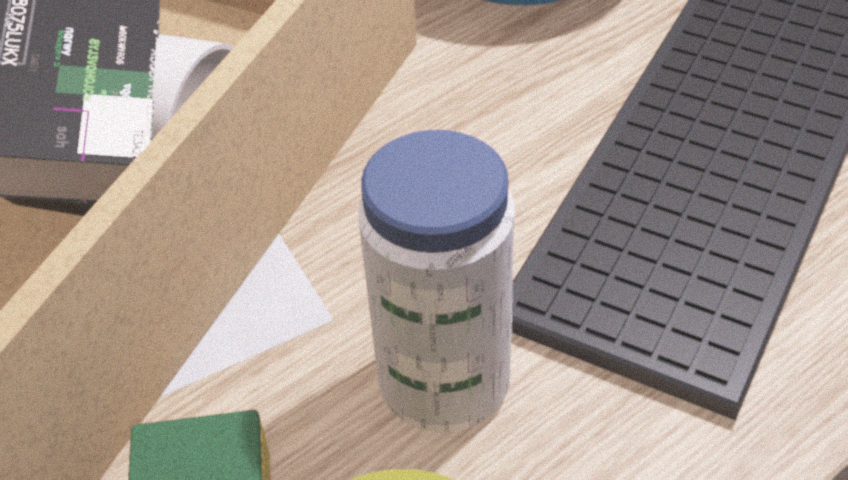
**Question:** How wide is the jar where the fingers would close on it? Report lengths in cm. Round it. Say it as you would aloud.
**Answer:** Six centimetres.

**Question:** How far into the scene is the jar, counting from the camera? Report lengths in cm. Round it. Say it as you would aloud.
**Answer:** Forty-six centimetres.

